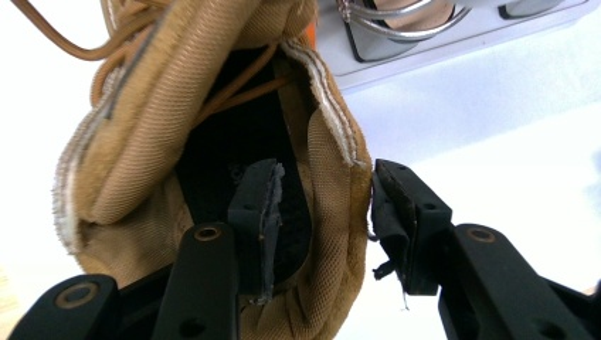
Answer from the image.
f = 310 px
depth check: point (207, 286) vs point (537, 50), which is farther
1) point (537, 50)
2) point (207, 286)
1
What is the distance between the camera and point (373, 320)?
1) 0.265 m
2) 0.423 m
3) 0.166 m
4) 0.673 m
1
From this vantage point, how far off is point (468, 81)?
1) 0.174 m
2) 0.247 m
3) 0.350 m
2
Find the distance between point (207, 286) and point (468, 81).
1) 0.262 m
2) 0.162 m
1
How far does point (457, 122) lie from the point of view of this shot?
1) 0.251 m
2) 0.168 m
1
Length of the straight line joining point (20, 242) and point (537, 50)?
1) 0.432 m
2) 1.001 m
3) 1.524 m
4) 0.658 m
1
